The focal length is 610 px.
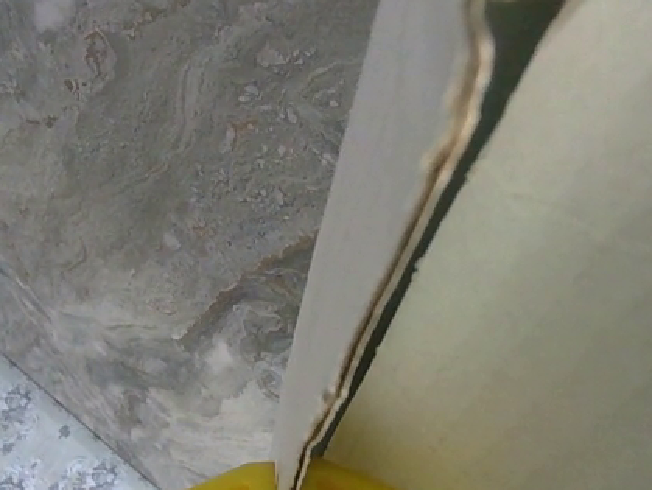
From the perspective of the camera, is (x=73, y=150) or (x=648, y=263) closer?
(x=648, y=263)

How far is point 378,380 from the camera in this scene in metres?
0.077

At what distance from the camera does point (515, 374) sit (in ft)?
0.229

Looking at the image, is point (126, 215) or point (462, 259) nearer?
point (462, 259)

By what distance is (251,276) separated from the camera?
0.278 metres

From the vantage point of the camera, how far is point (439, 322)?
0.229 feet

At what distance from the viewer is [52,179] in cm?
31.7

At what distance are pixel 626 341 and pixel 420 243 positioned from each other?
2.3 cm

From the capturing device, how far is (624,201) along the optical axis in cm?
5.8

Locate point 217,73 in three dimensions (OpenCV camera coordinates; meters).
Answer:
(-0.039, -0.061, 0.214)

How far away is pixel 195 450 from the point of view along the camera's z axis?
0.453m

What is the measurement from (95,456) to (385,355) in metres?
0.601

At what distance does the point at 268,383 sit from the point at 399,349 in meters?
0.269

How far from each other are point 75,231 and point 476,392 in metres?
0.311

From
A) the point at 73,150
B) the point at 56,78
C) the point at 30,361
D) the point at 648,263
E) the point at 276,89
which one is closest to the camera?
the point at 648,263

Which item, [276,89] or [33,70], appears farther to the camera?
[33,70]

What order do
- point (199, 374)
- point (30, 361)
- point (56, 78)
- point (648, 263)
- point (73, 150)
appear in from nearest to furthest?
point (648, 263) → point (56, 78) → point (73, 150) → point (199, 374) → point (30, 361)

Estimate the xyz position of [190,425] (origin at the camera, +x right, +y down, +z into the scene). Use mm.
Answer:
(-97, 130, 426)

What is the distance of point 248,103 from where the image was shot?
0.216 m

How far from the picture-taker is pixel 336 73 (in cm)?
19.1

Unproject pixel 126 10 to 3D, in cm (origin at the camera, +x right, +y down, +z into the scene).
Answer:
(-7.3, -8.6, 21.7)

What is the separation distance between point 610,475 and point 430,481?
2.2 centimetres
